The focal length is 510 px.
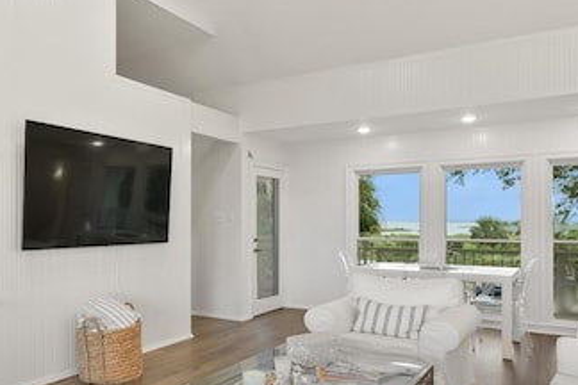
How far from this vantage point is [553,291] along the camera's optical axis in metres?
6.17

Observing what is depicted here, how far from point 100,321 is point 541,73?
4482 millimetres

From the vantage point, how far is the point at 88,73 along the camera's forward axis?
13.4ft

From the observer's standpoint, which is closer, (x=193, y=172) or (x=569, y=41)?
(x=569, y=41)

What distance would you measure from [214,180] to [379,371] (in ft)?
14.2

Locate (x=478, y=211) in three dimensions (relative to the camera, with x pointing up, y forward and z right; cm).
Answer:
(-24, 658, 224)

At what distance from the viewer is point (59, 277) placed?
3.77m

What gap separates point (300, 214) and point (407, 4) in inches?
127

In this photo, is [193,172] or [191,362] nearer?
[191,362]

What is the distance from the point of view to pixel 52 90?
12.3 ft

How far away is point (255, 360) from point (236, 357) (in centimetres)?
193

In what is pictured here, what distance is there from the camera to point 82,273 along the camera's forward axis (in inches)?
157

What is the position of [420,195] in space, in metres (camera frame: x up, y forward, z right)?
(-0.05, 6.78, 1.60)

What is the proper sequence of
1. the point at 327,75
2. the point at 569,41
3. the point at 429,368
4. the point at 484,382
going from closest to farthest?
the point at 429,368
the point at 484,382
the point at 569,41
the point at 327,75

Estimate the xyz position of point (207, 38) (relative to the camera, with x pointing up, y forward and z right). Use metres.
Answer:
(1.75, 5.82, -0.95)

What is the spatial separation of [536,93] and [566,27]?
1.95 feet

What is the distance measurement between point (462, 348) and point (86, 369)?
108 inches

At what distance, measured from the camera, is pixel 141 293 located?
4.61 m

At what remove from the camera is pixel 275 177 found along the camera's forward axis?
7250mm

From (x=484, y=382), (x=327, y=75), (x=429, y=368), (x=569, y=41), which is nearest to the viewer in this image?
(x=429, y=368)

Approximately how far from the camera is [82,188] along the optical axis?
3.88 metres

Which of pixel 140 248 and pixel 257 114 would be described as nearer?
pixel 140 248

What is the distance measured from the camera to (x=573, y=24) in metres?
4.95
